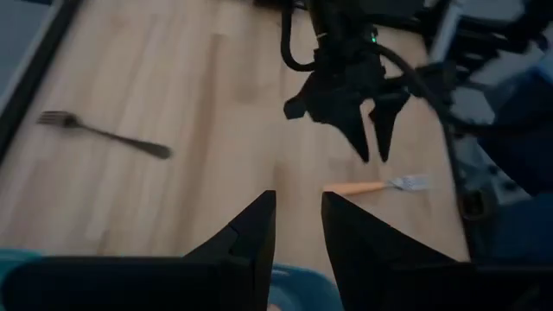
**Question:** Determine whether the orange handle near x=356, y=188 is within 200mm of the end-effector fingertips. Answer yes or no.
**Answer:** No

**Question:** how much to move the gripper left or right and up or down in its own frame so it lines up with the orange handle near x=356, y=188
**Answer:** Right 119mm, then down 151mm

